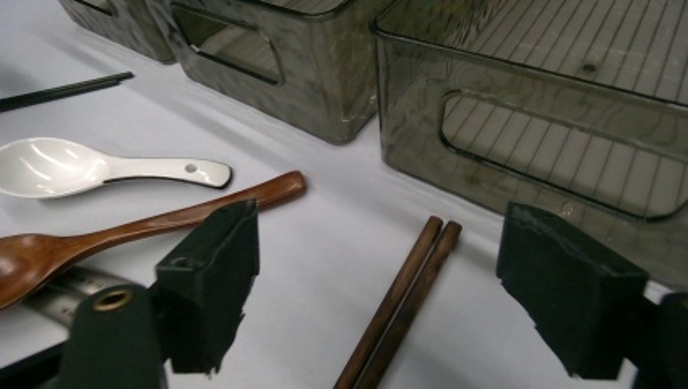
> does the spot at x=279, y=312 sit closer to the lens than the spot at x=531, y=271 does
No.
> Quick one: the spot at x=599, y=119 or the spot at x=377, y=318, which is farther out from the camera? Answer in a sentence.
Given the spot at x=377, y=318 and the spot at x=599, y=119, the farther one from the lens is the spot at x=377, y=318.
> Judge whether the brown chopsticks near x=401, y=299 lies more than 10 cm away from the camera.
Yes.
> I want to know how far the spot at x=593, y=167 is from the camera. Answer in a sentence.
The distance between the camera and the spot at x=593, y=167 comes out to 17.0 cm.
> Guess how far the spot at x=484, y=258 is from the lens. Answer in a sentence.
From the lens, the spot at x=484, y=258 is about 15.2 cm away.
